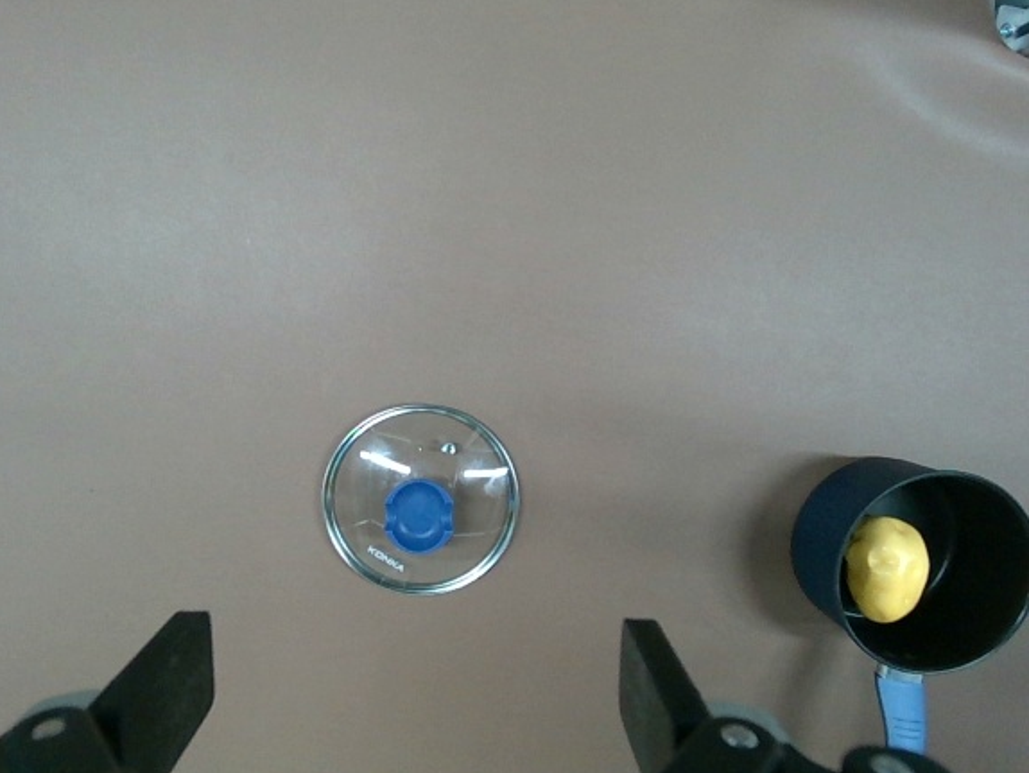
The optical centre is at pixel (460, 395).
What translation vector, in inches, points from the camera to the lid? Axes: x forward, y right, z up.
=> (22.2, -1.2, -2.9)
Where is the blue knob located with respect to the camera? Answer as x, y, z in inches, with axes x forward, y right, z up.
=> (22.2, -1.4, -4.0)
